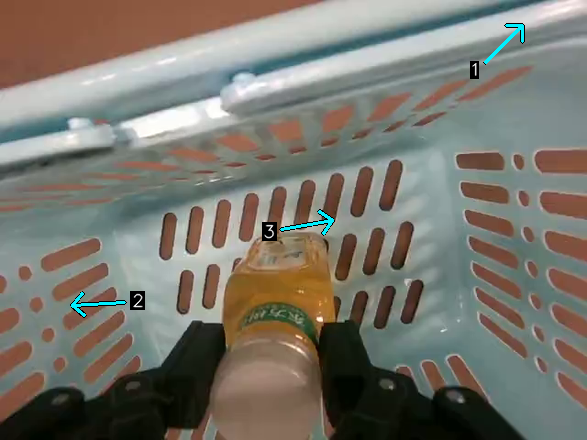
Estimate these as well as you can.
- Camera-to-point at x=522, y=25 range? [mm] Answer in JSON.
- {"answer_mm": 81}
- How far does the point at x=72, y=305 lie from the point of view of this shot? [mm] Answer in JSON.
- {"answer_mm": 224}
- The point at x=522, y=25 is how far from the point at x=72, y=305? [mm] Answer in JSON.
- {"answer_mm": 260}
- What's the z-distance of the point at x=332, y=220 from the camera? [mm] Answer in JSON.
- {"answer_mm": 271}
